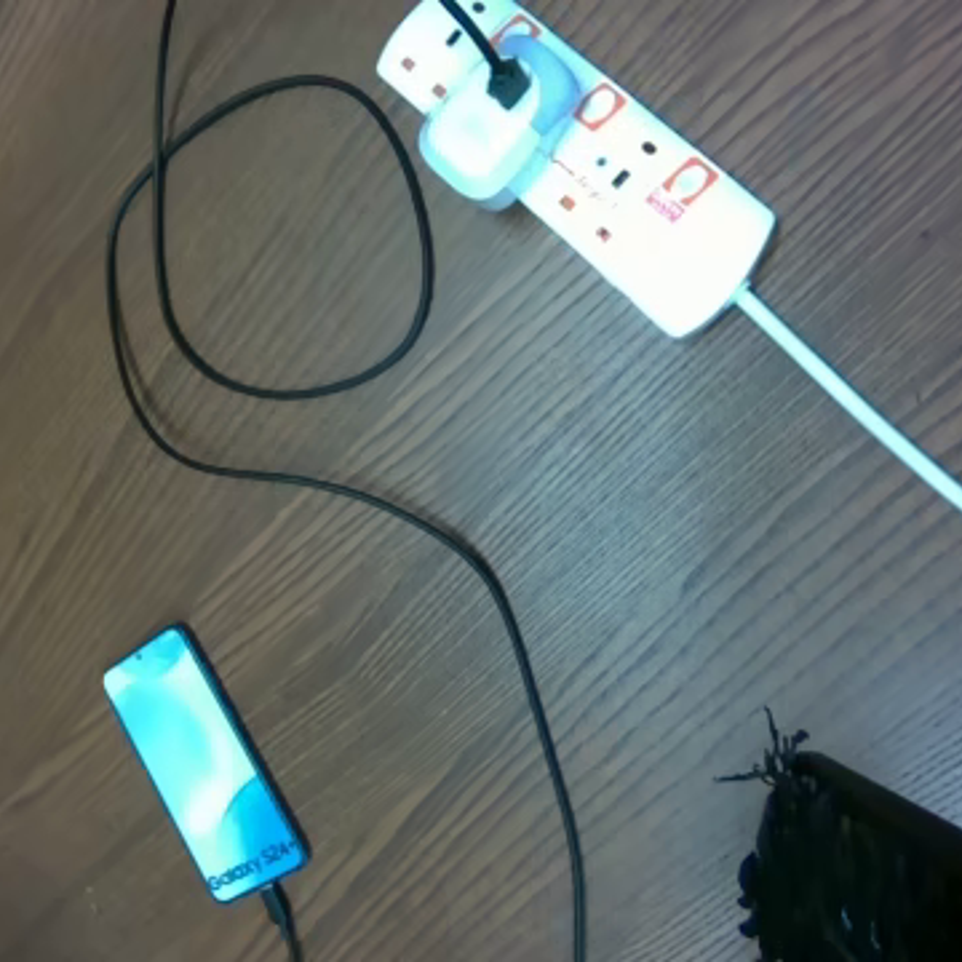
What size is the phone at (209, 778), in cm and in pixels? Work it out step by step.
True size ≈ 15.7 cm
Edges: (141, 648), (266, 884)
Size in pixels = √((266 − 141)² + (884 − 648)²) = 267 px
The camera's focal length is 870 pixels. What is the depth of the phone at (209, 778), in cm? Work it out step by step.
Depth = focal length × true size ÷ size in pixels = 870 × 15.7 ÷ 267 = 51.2 cm
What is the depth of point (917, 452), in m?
0.363
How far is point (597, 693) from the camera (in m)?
0.428
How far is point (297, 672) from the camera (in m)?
0.497
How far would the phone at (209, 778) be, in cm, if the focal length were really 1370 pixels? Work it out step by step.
Depth = focal length × true size ÷ size in pixels = 1370 × 15.7 ÷ 267 = 80.6 cm
